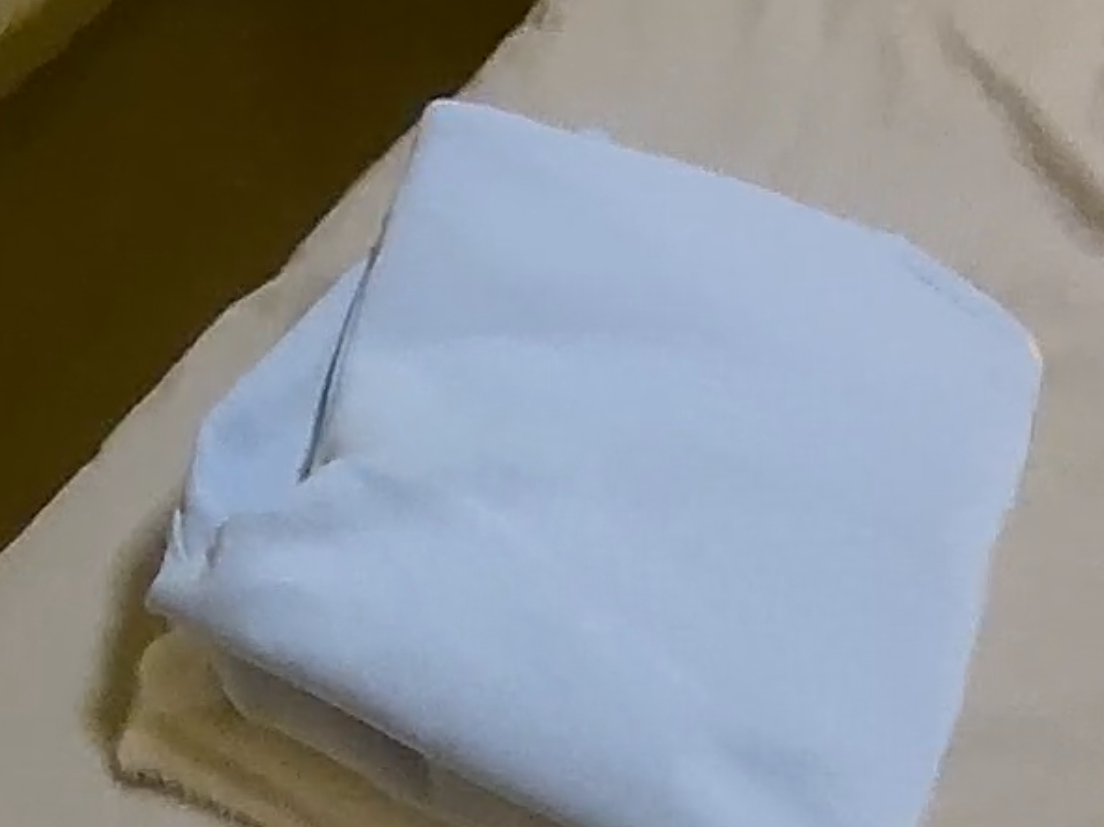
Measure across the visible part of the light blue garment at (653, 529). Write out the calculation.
Real size ~ 23.7 cm
Opposite edges: (233, 390), (973, 636)
Apparent size = sqrt((973 - 233)**2 + (636 - 390)**2) = 780 px
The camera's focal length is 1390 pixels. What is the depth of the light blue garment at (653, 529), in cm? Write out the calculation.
Distance = focal length * real size / apparent size = 1390 * 23.7 / 780 = 42.2 cm
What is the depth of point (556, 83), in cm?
61.0
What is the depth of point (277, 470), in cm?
39.4
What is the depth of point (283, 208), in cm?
141.0
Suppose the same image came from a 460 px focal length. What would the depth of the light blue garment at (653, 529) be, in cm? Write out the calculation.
Distance = focal length * real size / apparent size = 460 * 23.7 / 780 = 14.0 cm
